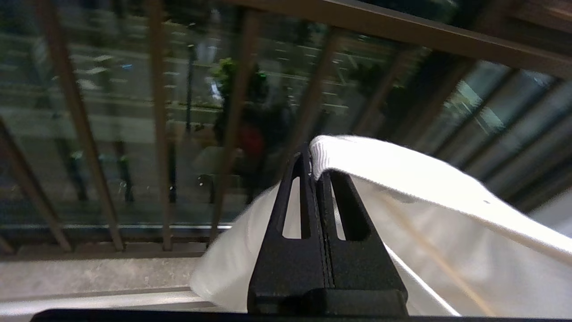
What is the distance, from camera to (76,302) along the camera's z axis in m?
0.769

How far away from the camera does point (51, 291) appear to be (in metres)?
0.761

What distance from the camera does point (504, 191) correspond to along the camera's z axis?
912mm

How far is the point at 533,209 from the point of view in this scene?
3.375 feet

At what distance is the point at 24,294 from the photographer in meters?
0.745
